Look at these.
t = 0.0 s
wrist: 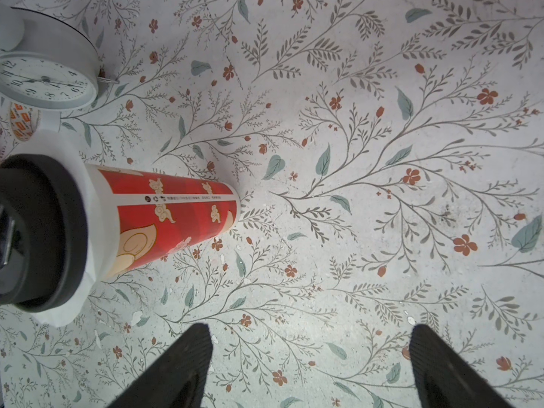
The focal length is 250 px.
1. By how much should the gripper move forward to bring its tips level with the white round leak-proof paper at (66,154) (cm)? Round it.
8 cm
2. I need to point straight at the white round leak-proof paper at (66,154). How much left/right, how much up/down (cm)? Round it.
left: 15 cm, then up: 4 cm
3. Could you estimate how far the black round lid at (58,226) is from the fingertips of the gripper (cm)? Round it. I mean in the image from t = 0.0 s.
15 cm
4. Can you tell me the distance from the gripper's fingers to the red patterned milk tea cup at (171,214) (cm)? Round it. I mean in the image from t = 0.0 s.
16 cm
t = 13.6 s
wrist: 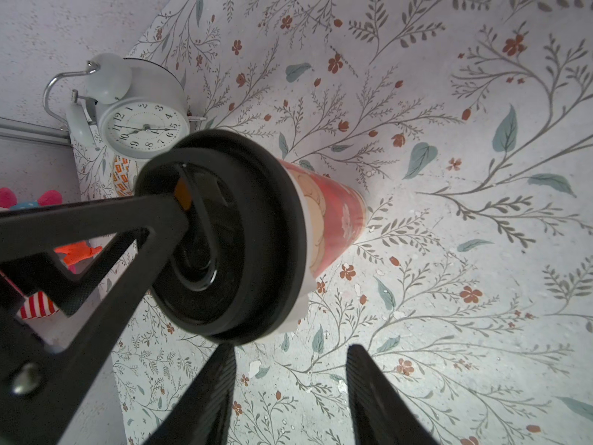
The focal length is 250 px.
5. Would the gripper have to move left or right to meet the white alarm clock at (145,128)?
left
